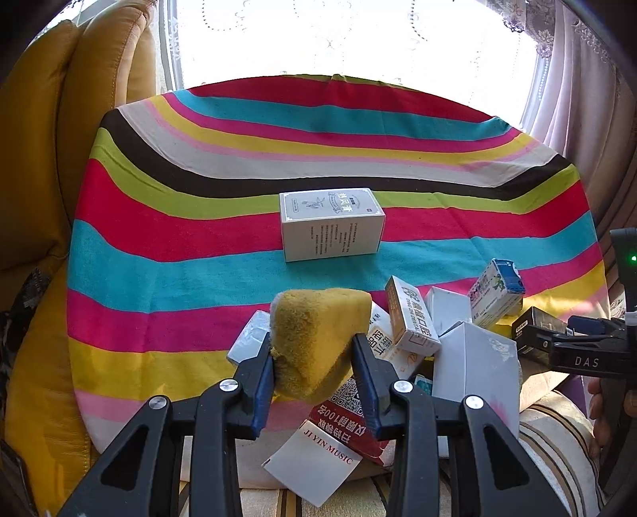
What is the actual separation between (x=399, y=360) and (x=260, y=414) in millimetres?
117

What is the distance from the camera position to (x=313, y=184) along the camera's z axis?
343 millimetres

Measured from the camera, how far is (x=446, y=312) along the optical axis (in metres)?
0.173

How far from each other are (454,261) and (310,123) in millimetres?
393

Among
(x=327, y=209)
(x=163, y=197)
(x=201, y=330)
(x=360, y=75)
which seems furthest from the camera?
(x=360, y=75)

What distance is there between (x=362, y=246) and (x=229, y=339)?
152 millimetres

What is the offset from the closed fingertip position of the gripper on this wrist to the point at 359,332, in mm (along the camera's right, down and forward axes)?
(22, -7, -14)

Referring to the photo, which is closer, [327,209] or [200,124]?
[327,209]

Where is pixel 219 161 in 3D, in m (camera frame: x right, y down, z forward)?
(-0.151, -0.182, 0.343)

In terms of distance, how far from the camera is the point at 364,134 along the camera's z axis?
459mm

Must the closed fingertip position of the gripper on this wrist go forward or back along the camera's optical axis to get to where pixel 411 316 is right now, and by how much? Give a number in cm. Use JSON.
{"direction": "forward", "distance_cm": 2.9}

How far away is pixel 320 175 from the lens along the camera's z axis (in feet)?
1.191

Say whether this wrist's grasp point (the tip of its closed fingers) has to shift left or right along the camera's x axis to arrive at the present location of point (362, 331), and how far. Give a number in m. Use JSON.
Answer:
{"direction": "right", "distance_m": 0.024}

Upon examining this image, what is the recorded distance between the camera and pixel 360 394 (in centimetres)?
8.6

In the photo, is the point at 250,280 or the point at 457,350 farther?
the point at 250,280

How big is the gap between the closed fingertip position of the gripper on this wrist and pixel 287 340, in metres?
0.039

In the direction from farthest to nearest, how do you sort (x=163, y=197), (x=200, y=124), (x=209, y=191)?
(x=200, y=124), (x=209, y=191), (x=163, y=197)

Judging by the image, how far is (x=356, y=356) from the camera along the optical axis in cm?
10.0

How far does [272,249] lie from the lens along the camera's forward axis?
25.6 cm

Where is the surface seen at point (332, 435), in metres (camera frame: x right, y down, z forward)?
(0.010, 0.091, 0.118)

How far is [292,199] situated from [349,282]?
0.097 meters

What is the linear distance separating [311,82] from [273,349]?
1.744ft

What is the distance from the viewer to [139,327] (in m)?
0.187

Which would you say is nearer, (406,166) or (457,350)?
(457,350)

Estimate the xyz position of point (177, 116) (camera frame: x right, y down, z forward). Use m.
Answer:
(-0.236, -0.275, 0.310)

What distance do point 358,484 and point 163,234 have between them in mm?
312

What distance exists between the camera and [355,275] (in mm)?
237
